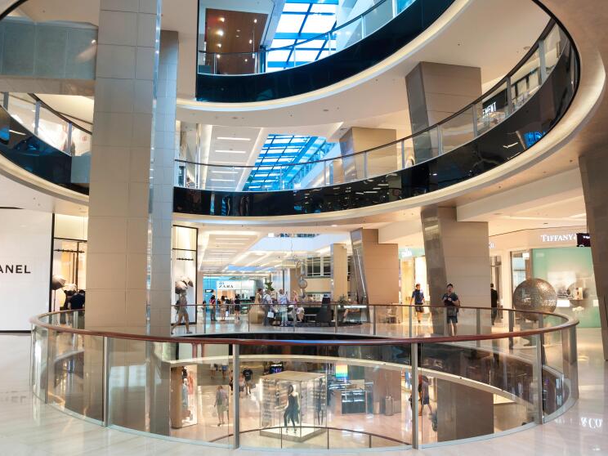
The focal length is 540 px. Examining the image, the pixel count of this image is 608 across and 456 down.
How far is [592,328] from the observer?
18.5m

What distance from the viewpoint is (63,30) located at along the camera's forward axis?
301 inches

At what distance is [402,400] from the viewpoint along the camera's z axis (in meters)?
5.44

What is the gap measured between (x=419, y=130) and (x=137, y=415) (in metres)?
11.9

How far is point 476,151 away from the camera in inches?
480

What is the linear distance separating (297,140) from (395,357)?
27231mm

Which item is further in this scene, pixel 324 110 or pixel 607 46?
pixel 324 110

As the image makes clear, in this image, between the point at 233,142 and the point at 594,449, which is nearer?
the point at 594,449

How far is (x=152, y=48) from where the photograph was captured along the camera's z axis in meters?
7.72

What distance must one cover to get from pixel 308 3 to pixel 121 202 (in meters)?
15.1

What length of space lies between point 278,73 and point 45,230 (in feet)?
30.2

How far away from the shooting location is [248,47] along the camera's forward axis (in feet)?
71.1

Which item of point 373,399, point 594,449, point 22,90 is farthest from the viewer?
point 22,90

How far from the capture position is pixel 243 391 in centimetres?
503

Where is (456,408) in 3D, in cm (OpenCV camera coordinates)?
(203, 240, 714)

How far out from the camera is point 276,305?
17.7 meters

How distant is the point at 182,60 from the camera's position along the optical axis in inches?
578

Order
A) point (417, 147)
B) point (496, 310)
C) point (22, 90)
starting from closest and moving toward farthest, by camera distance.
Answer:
1. point (22, 90)
2. point (496, 310)
3. point (417, 147)

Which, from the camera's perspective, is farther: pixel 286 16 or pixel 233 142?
pixel 233 142

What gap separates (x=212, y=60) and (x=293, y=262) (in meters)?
27.5

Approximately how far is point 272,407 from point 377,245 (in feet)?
62.2

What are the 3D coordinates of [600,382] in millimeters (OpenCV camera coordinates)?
(4369, 2272, 7892)

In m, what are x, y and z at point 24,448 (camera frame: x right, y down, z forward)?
(-2.49, 1.96, 4.82)
